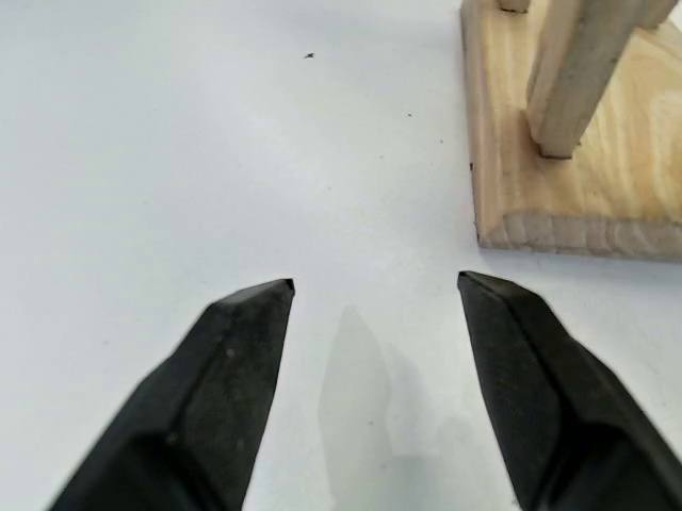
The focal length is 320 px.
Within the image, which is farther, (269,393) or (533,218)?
(533,218)

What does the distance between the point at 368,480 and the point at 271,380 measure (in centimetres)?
5.4

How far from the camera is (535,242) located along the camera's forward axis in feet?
0.467

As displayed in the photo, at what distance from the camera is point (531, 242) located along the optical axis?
0.143 metres

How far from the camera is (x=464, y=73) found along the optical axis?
0.220m

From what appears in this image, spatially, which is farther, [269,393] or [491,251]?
[491,251]

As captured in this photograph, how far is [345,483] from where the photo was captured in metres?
0.106

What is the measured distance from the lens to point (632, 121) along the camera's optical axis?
0.152m

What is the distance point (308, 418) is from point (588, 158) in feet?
0.522

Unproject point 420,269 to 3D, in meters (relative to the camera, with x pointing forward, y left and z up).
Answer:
(0.143, -0.030, 0.001)

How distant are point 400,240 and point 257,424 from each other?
0.333 ft

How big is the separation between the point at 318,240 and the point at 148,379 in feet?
0.336

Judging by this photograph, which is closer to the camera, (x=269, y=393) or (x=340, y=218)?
(x=269, y=393)

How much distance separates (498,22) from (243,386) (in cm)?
24.8

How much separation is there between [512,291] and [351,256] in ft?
0.271

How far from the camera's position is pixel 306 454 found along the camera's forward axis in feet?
0.360

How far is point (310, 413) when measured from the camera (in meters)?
0.116

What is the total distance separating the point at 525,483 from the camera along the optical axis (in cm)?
6.2

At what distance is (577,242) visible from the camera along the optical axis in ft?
0.458

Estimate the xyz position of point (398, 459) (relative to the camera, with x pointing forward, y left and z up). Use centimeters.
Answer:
(11.0, -1.5, -6.4)

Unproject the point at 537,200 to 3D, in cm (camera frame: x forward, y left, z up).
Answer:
(13.1, -7.5, 2.9)
